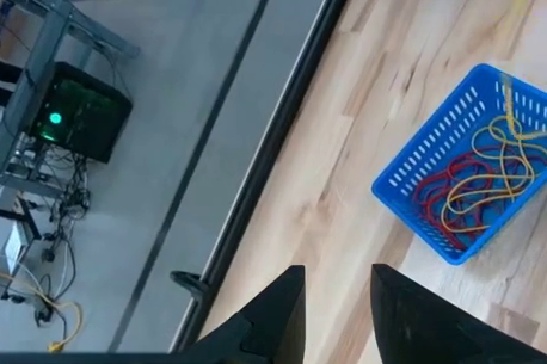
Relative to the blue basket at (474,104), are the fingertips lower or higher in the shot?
Lower
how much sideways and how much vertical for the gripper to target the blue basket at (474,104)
152mm to the right and 29mm up
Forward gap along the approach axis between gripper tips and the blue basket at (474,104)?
Around 290mm
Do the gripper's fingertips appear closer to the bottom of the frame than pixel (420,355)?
No
